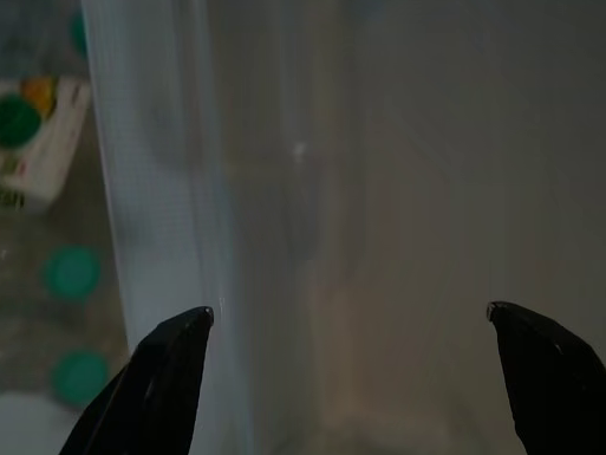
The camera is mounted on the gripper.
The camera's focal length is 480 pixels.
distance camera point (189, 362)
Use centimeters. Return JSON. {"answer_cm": 9.4}
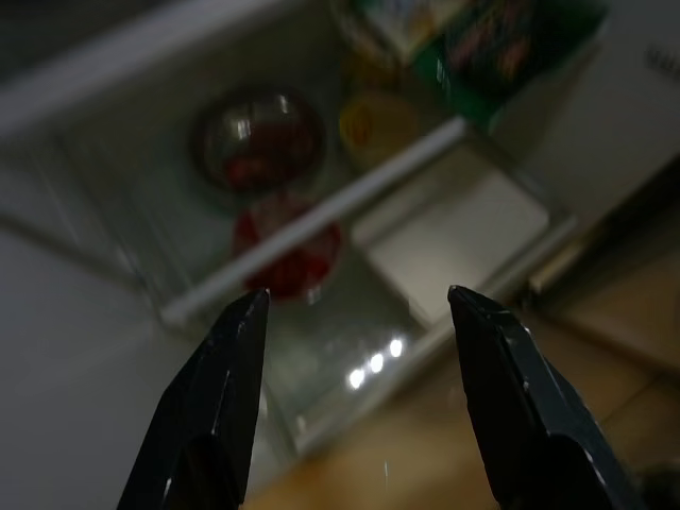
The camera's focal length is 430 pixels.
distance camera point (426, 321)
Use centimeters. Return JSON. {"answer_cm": 47.8}
